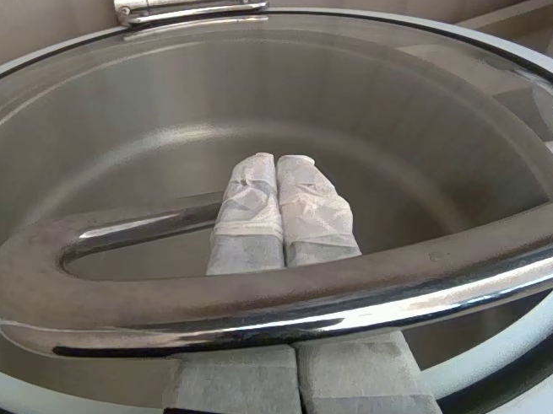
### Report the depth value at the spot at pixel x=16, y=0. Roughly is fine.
0.37 m

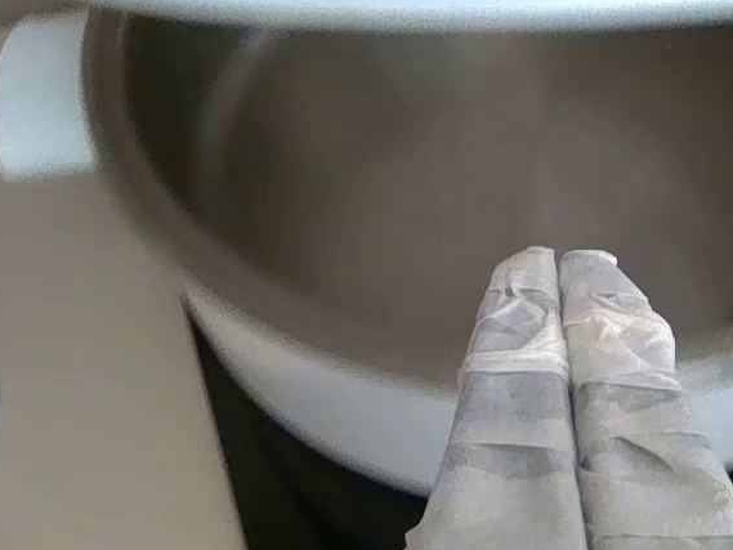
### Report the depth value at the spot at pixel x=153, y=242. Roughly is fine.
0.26 m

